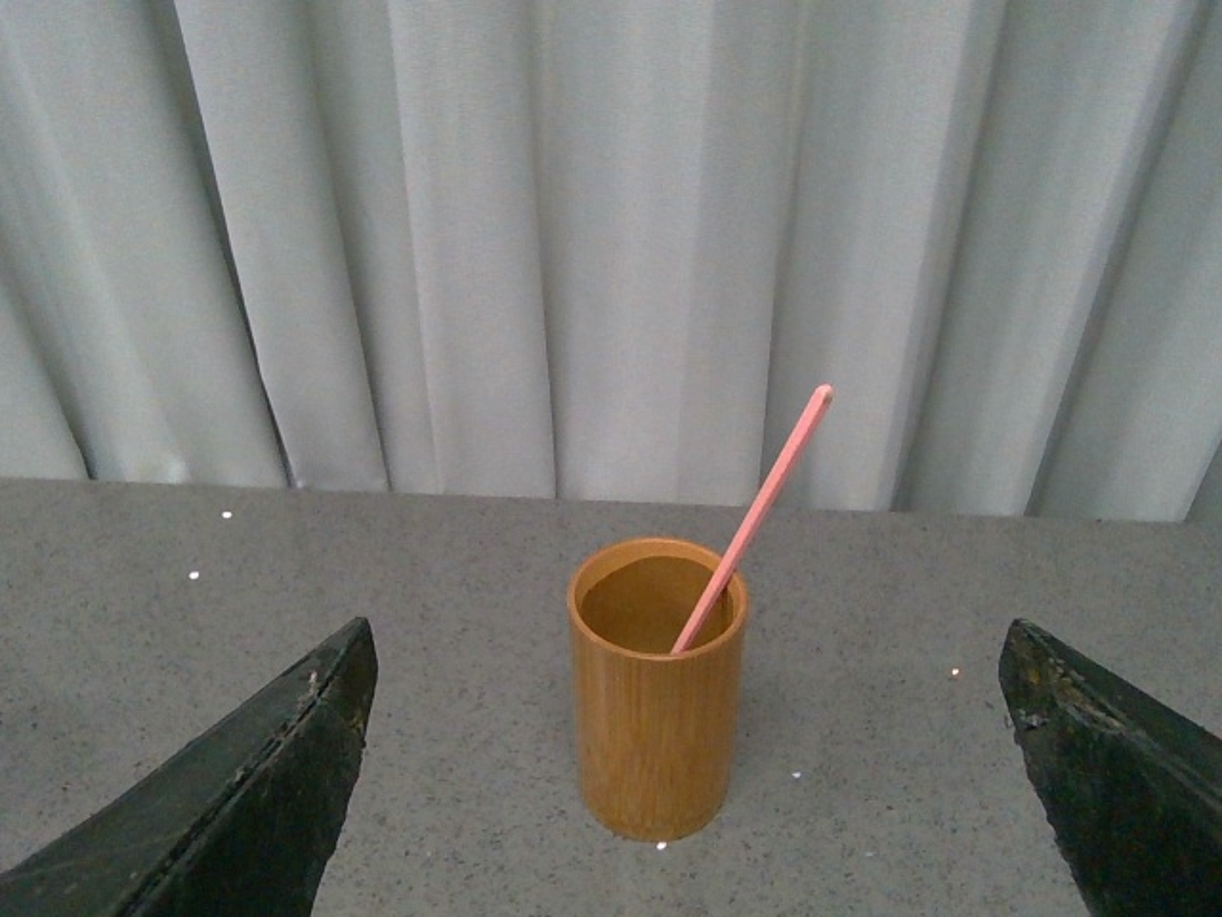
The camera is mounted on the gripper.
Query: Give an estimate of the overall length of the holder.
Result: Approx. 149 mm.
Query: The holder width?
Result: Approx. 74 mm.
